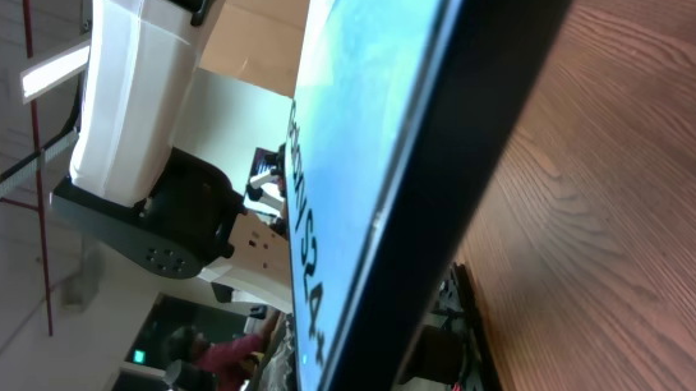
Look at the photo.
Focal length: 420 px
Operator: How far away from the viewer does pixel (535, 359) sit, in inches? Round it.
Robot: I'd estimate 17 inches.
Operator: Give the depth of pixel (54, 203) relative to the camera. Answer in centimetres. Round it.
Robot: About 29 centimetres from the camera.
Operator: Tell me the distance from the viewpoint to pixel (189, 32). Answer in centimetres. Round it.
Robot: Roughly 21 centimetres.
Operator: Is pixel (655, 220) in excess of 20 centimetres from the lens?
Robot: Yes
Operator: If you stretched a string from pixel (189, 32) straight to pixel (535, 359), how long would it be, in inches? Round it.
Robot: Just about 17 inches.
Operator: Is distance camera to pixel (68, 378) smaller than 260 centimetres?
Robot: No
